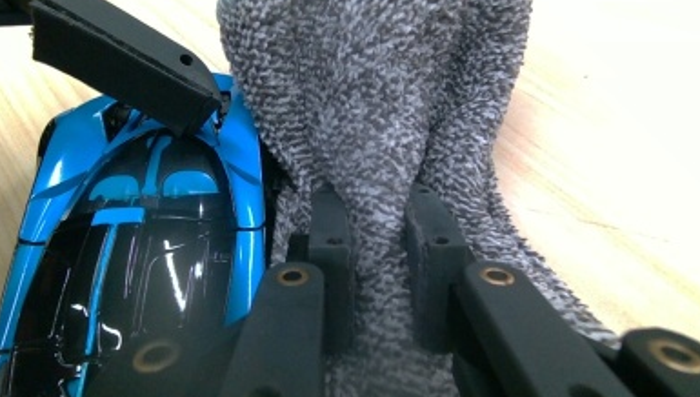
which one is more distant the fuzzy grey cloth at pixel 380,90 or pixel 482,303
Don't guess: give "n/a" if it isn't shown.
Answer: the fuzzy grey cloth at pixel 380,90
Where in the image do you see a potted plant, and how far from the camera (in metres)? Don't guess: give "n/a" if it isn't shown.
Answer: n/a
